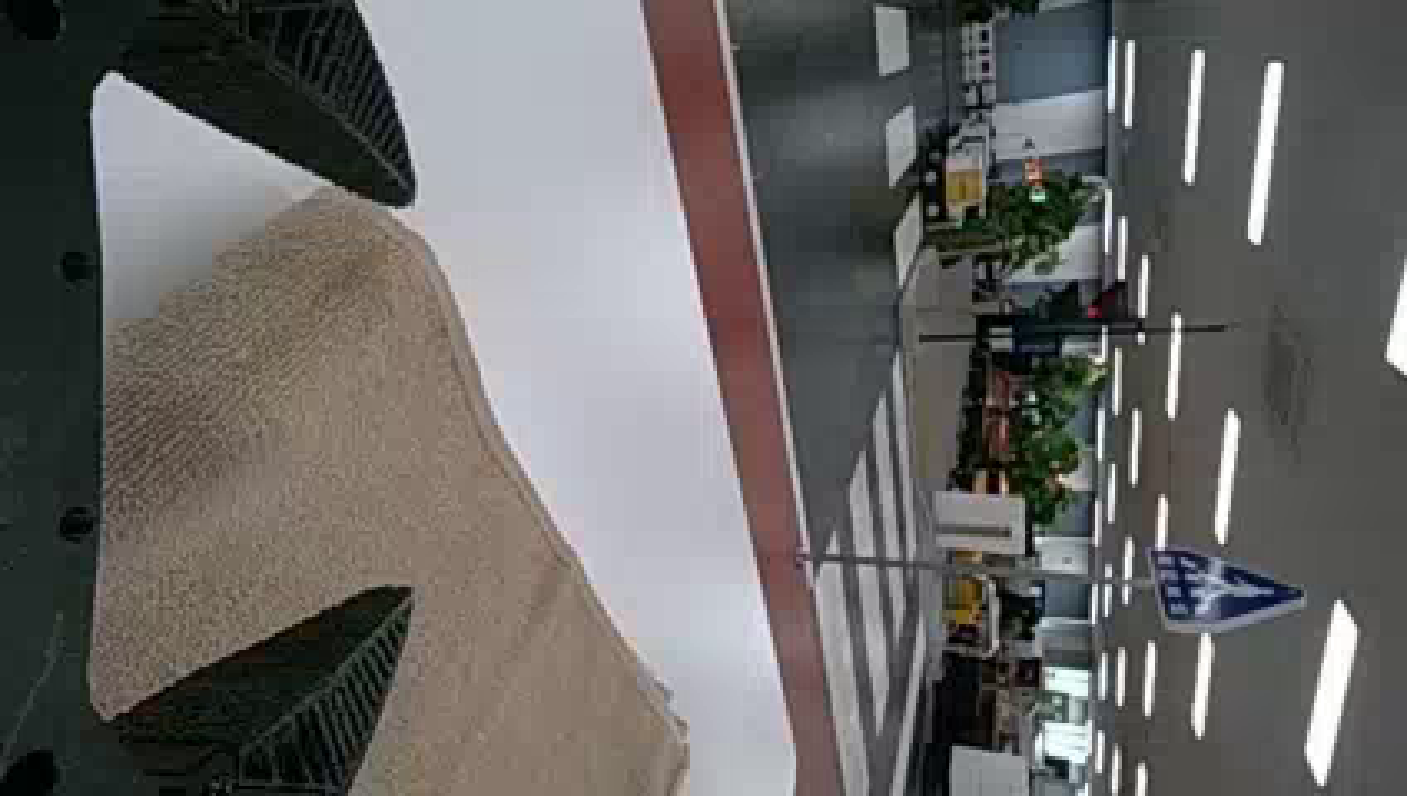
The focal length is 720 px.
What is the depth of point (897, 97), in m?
6.719
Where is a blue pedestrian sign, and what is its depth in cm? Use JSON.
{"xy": [1219, 598], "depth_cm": 278.4}
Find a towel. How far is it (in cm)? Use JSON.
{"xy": [313, 479], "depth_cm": 23.3}
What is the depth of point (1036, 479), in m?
10.017
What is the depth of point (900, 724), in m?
6.228
